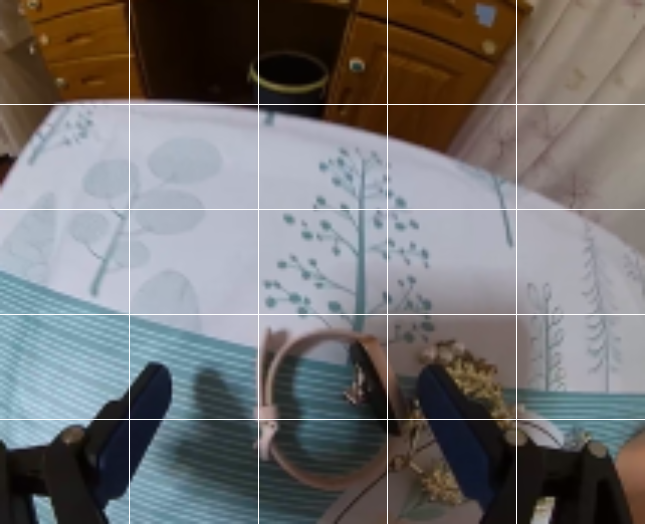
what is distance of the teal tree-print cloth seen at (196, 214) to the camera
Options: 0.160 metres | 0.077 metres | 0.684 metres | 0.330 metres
0.160 metres
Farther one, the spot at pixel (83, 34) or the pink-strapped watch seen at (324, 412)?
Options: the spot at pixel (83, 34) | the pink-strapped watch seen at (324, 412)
the spot at pixel (83, 34)
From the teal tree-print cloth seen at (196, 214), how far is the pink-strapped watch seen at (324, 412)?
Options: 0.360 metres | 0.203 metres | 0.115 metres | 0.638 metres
0.115 metres
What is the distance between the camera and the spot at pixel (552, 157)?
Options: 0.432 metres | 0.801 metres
0.432 metres
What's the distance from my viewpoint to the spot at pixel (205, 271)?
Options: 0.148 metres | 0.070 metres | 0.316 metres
0.148 metres
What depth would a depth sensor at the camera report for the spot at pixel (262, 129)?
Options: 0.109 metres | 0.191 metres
0.191 metres
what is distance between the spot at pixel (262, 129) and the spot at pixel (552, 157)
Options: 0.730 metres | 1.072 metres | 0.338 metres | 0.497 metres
0.497 metres
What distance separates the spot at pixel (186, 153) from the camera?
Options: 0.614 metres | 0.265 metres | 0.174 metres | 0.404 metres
0.174 metres
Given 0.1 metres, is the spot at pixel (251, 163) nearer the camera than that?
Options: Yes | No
No
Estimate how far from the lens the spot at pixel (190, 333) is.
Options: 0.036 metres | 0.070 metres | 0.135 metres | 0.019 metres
0.135 metres
